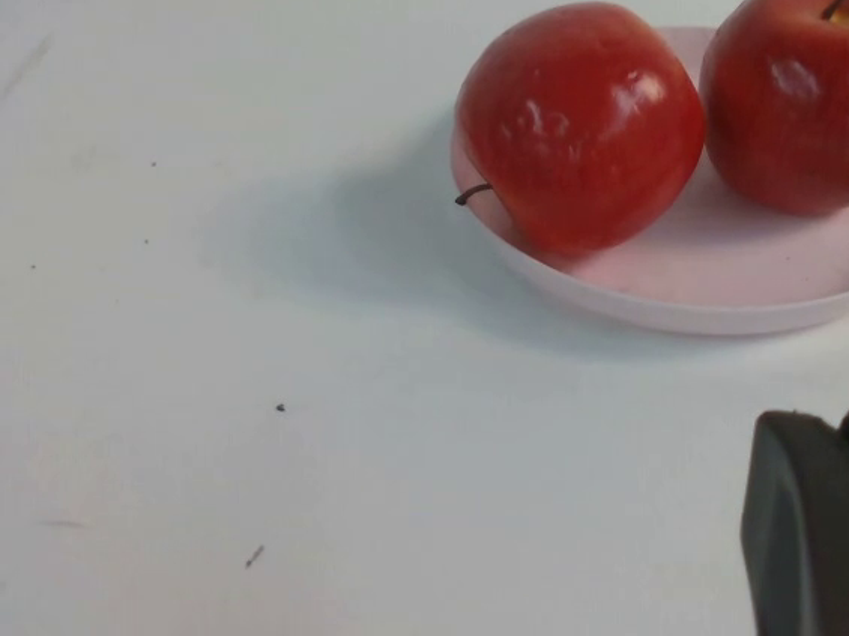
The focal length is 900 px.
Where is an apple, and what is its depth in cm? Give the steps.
Pixel: (580, 127)
Edge pixels: (516, 24), (650, 222)
Apparent size = √((650 - 516)² + (222 - 24)²) = 239 px
Physical size ≈ 7.6 cm
Depth = focal length × physical size / apparent size = 900 × 7.6 / 239 = 28.6 cm
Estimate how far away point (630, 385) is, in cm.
28.3
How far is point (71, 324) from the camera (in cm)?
32.3
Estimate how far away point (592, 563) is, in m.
0.24
